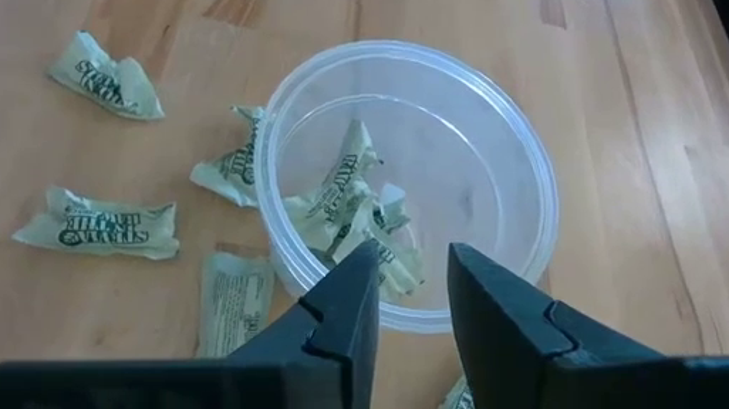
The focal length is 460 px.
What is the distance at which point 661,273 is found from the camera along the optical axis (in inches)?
10.80

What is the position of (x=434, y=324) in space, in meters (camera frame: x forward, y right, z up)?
(0.134, 0.020, -0.035)

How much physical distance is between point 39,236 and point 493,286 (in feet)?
0.60

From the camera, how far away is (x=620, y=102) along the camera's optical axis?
1.075 feet

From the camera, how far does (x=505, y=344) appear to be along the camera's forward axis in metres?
0.07

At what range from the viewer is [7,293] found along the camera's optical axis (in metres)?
0.18

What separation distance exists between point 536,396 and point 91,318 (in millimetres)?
180

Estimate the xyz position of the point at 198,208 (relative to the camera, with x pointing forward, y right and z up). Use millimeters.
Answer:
(214, -76, -2)

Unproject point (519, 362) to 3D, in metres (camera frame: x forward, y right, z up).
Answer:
(0.066, 0.022, -0.023)

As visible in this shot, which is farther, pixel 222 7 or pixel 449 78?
pixel 222 7

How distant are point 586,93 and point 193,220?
0.27 metres

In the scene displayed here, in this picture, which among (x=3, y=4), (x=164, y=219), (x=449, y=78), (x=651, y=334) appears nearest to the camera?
(x=449, y=78)

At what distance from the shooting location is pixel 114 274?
193 millimetres

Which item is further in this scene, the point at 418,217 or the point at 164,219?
the point at 418,217

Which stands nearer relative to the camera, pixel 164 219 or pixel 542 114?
pixel 164 219

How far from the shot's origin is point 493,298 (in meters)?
0.08

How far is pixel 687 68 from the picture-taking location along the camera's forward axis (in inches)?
14.56

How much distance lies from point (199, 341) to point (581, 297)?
196mm

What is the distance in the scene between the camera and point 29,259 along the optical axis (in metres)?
0.19

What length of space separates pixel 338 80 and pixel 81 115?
129mm

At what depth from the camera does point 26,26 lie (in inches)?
8.89

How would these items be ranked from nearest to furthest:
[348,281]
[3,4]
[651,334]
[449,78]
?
[348,281], [449,78], [3,4], [651,334]

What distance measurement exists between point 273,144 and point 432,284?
11.8 centimetres
